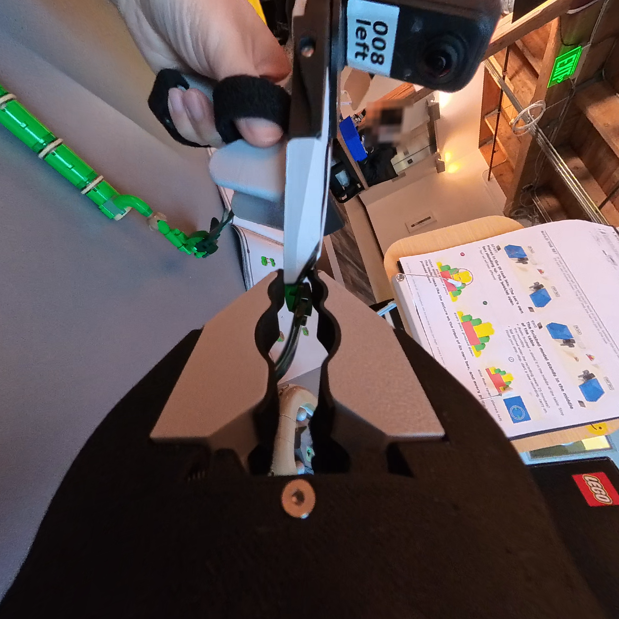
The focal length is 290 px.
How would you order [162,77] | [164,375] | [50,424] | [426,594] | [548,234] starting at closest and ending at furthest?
[426,594]
[164,375]
[50,424]
[162,77]
[548,234]

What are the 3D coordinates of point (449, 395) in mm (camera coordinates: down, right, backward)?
(21, 35, -75)

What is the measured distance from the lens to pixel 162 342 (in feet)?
0.672

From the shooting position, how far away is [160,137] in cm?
27.6

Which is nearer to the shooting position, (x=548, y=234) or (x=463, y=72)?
(x=463, y=72)

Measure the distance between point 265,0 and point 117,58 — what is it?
3519mm

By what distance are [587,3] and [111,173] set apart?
4.400 m

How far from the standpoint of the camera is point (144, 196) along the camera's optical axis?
235 millimetres

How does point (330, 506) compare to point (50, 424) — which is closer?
point (330, 506)

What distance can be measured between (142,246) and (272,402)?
198 millimetres

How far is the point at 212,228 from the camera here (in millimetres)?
238

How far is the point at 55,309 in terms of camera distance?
153 millimetres

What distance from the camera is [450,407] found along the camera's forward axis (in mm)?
72

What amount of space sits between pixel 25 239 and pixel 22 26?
0.169 m

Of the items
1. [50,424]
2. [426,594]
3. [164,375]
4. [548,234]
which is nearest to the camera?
[426,594]

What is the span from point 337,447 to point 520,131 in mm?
5487

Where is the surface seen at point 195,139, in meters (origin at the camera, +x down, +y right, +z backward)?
(-0.107, -0.072, -0.174)

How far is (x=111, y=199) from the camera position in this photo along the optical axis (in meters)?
0.187

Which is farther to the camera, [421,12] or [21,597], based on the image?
[421,12]

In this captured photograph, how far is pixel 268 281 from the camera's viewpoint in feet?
0.397

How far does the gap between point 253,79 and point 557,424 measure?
1.641 ft

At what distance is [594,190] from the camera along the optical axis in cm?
411.3

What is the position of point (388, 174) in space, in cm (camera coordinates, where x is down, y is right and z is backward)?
(-139.4, 80.9, -293.4)
